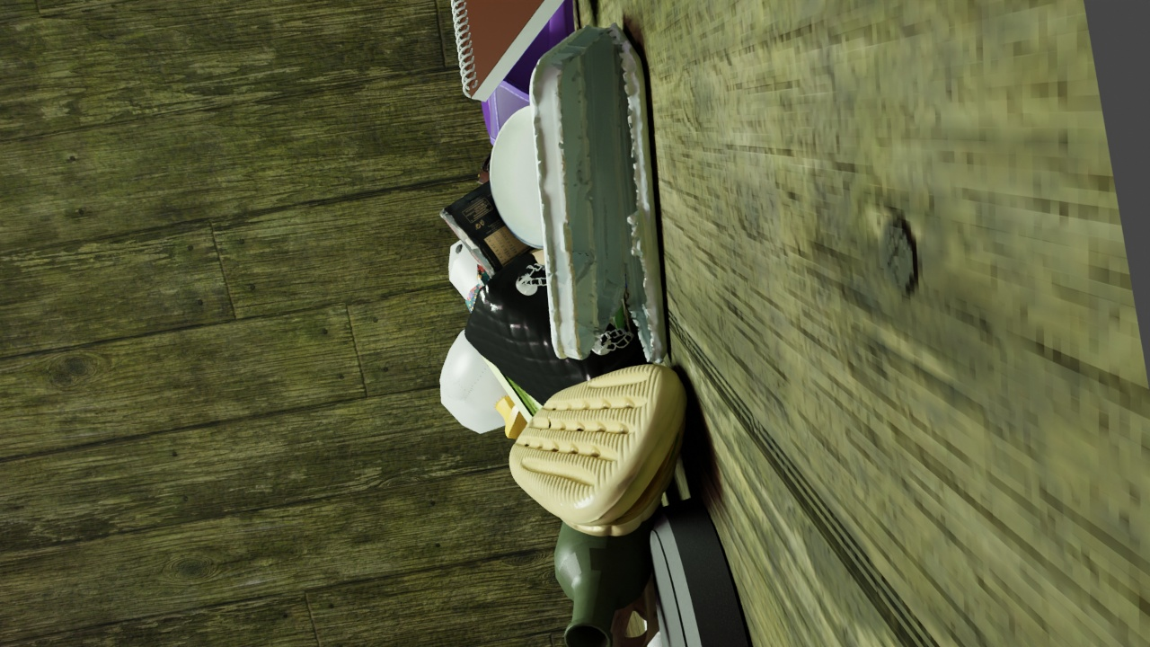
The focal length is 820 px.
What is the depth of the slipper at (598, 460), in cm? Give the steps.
Edge pixels: (510, 450), (679, 449)
Real size across the view ≈ 11.5 cm
Apparent size = √((679 − 510)² + (450 − 449)²) = 169 px
Depth = focal length × real size / apparent size = 820 × 11.5 / 169 = 55.8 cm
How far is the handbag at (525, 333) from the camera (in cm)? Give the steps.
Edge pixels: (511, 260), (645, 363)
Real size across the view ≈ 14.6 cm
Apparent size = √((645 − 511)² + (363 − 260)²) = 169 px
Depth = focal length × real size / apparent size = 820 × 14.6 / 169 = 70.8 cm
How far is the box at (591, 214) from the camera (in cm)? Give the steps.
Edge pixels: (619, 27), (647, 360)
Real size across the view ≈ 21.2 cm
Apparent size = √((647 − 619)² + (360 − 27)²) = 334 px
Depth = focal length × real size / apparent size = 820 × 21.2 / 334 = 52.0 cm
